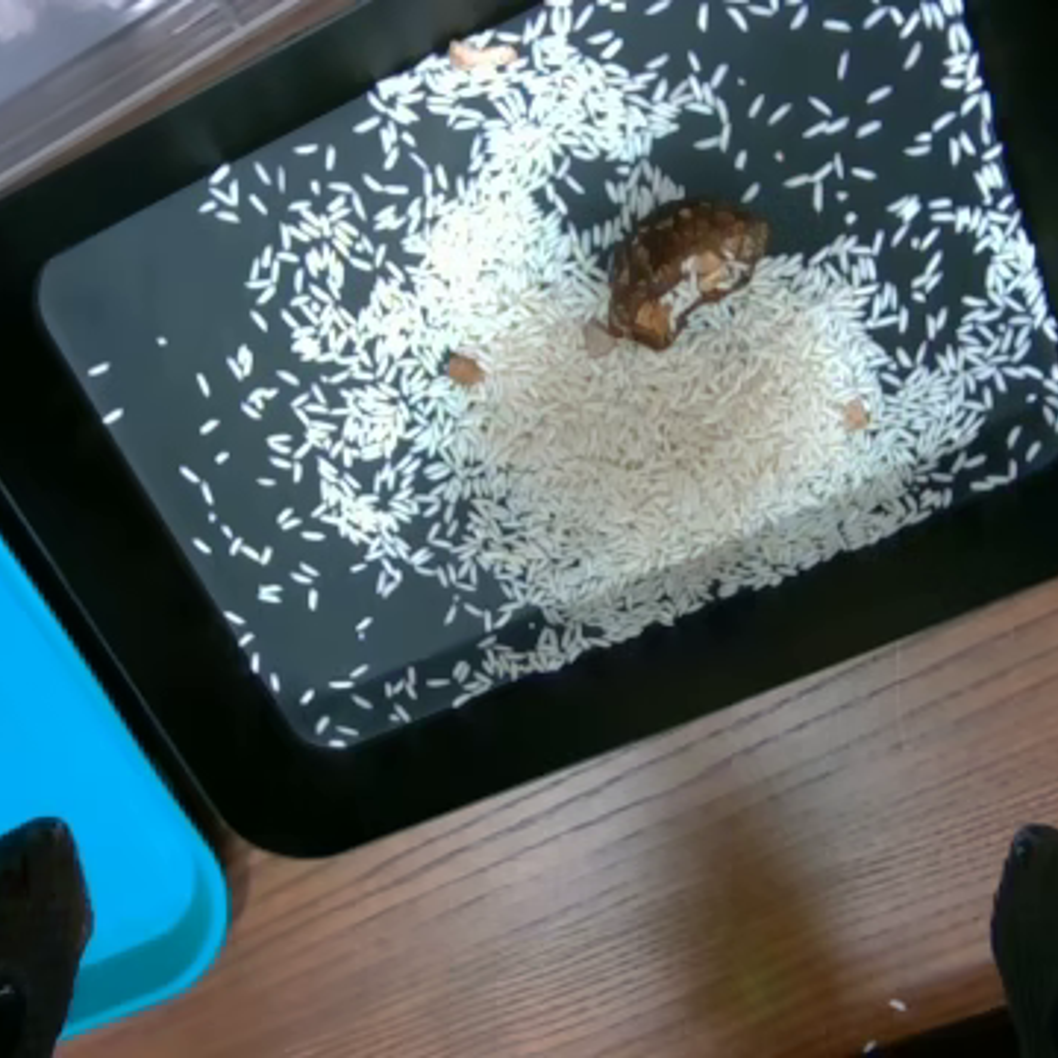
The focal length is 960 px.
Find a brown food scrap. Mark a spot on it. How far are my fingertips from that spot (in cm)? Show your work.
Where the fingertips would meet: at (534, 875), depth ≈ 9.5 cm
Brown food scrap: at (692, 251), depth ≈ 23.0 cm
Forward = object depth - fingertip depth = 23.0 - 9.5 = 13.5 cm
Right of the fingertips ≈ 3.8 cm
Down from the fingertips ≈ -10.1 cm
Total distance = √(forward² + right² + down²) = √(13.5² + 3.8² + (-10.1)²) = 17.3 cm
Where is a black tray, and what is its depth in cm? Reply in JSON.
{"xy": [312, 797], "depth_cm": 28.8}
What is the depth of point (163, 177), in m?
0.242
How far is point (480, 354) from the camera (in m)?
0.259
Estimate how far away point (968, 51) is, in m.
0.235
